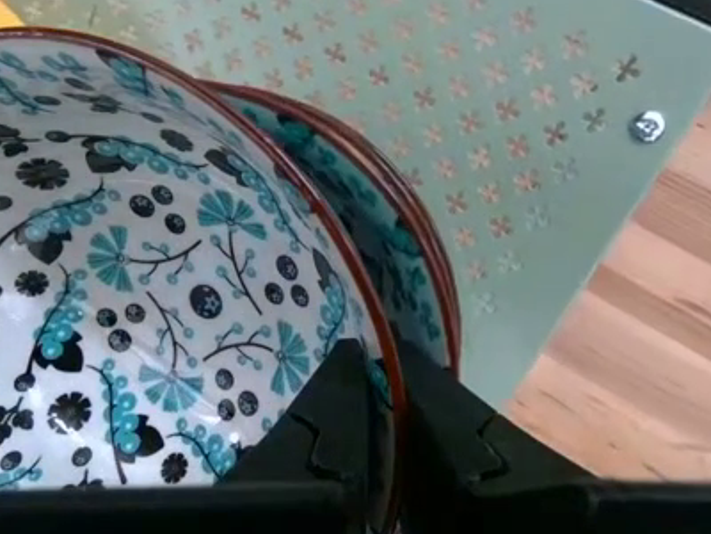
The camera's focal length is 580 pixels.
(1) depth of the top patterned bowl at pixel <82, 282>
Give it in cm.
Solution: The camera is 15.9 cm from the top patterned bowl at pixel <82, 282>.
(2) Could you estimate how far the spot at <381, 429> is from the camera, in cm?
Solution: 8.9 cm, roughly.
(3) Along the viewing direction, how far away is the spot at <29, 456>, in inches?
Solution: Roughly 5.9 in from the viewpoint.
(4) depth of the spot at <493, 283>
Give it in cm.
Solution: It's roughly 19.1 cm from the lens.
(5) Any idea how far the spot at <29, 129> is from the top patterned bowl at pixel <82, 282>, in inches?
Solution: approx 1.8 in
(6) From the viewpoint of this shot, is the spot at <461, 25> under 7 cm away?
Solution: no
